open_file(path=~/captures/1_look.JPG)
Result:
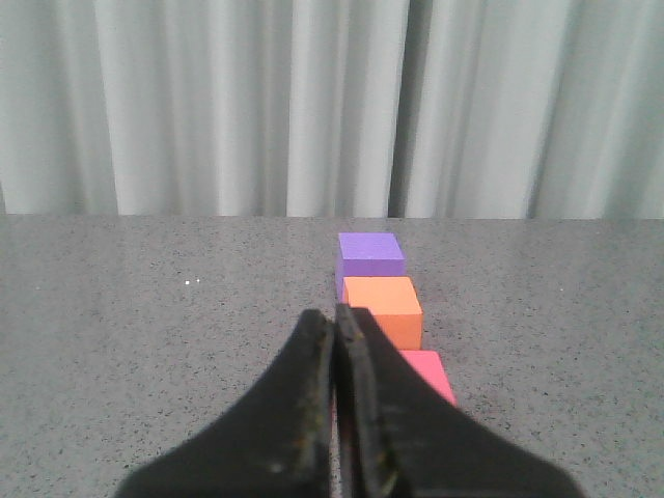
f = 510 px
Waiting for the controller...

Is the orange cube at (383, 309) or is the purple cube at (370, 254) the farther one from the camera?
The purple cube, it's more distant.
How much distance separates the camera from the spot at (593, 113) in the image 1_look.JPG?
72.0 cm.
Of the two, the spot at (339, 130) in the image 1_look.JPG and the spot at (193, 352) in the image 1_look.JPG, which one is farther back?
I think the spot at (339, 130) in the image 1_look.JPG.
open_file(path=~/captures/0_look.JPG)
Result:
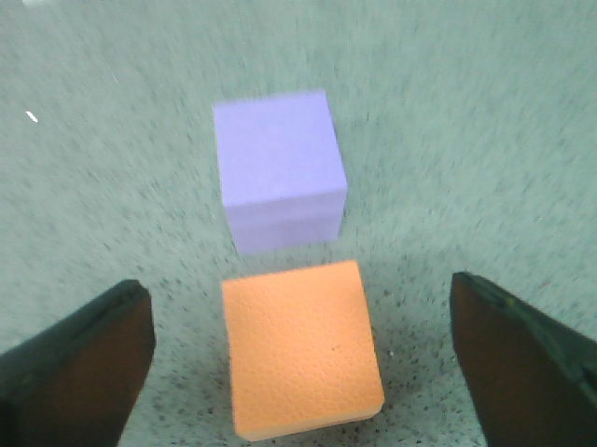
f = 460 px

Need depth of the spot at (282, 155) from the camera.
I'd say 22.6 cm.
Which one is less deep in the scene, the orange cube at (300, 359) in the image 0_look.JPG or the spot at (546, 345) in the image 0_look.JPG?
The spot at (546, 345) in the image 0_look.JPG sits closer.
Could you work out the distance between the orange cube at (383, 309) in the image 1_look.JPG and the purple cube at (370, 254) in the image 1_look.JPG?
Best guess: 9.8 cm.
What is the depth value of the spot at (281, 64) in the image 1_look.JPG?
It's about 66.3 cm away.
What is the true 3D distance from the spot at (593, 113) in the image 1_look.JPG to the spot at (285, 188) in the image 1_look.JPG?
Around 44.7 cm.
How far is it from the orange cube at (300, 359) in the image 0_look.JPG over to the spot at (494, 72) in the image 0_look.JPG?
roughly 25.9 cm
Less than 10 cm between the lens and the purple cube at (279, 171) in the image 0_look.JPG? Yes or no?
no
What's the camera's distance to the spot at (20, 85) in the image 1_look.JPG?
63.4 cm from the camera.
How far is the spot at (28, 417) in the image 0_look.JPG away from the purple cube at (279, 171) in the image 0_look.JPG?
About 16.7 cm.
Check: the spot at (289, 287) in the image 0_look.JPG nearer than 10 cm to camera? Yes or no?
no
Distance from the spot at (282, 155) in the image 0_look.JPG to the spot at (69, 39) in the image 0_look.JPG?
It comes to 22.9 cm.
